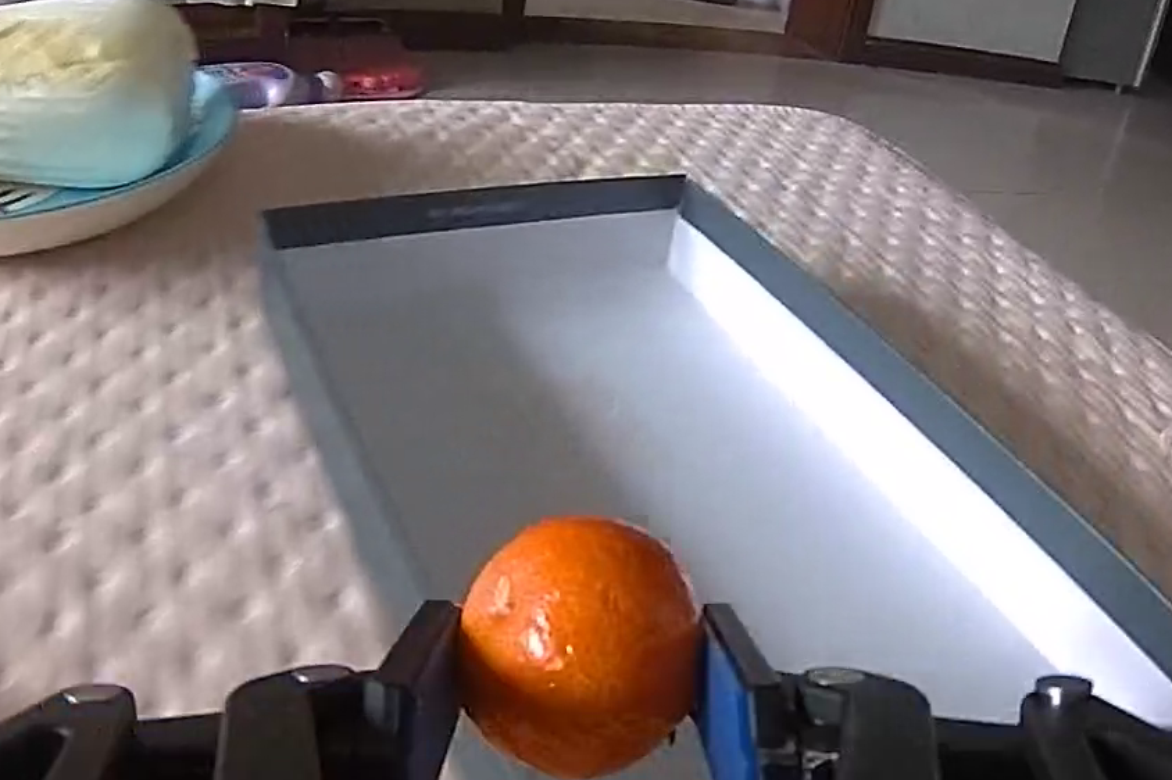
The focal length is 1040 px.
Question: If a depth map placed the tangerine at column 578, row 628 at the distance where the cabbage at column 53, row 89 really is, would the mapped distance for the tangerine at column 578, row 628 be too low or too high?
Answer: too high

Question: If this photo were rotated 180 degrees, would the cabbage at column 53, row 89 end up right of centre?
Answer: yes

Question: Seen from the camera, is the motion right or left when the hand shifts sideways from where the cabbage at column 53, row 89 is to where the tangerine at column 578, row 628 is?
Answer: right

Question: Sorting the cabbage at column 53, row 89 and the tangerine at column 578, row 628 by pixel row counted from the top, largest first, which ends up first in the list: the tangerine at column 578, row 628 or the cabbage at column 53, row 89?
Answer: the tangerine

